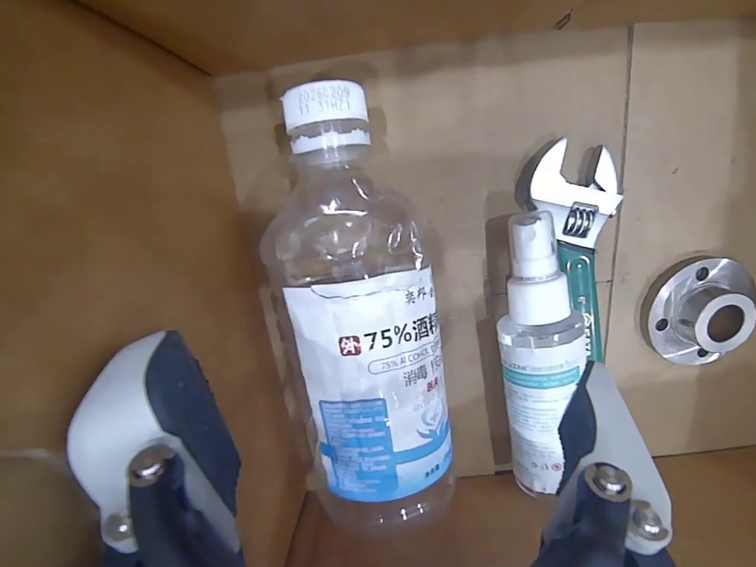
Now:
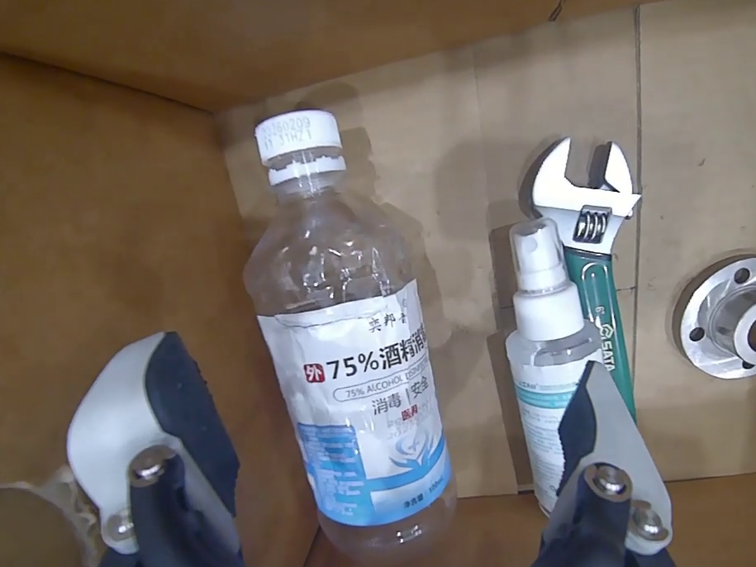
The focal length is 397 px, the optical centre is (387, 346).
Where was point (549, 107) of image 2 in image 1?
[548, 108]
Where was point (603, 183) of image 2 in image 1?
[592, 183]
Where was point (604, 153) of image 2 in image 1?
[594, 155]
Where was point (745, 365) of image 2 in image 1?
[701, 353]
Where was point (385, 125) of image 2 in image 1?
[396, 108]
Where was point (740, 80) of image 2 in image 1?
[711, 100]
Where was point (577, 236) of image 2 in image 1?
[566, 230]
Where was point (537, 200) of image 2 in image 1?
[534, 193]
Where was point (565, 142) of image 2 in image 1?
[562, 142]
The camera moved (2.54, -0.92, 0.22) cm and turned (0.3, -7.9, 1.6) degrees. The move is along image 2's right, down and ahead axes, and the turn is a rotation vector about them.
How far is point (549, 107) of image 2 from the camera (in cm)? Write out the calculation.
Same point in image 1: (548, 108)
Lens distortion: small
With the camera's turn undone = (548, 108) rotated by (-0.3, 7.9, -1.6) degrees = (608, 89)
Disparity in x = 608 - 549 = 59 px
Pixels from centre = 608 - 387 = 221 px
Depth = (focal length · move right - pixels from centre · move ahead) / disparity = (397 · 2.54 - 221 · 0.22) / 59 = (1008.38 - 48.62) / 59 = 959.76 / 59 = 16.3 cm
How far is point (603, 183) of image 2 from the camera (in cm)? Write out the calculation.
Same point in image 1: (592, 183)
Lens distortion: small
With the camera's turn undone = (592, 183) rotated by (-0.3, 7.9, -1.6) degrees = (661, 165)
Disparity in x = 661 - 603 = 58 px
Pixels from centre = 661 - 387 = 274 px
Depth = (focal length · move right - pixels from centre · move ahead) / disparity = (397 · 2.54 - 274 · 0.22) / 58 = (1008.38 - 60.28) / 58 = 948.1 / 58 = 16.3 cm
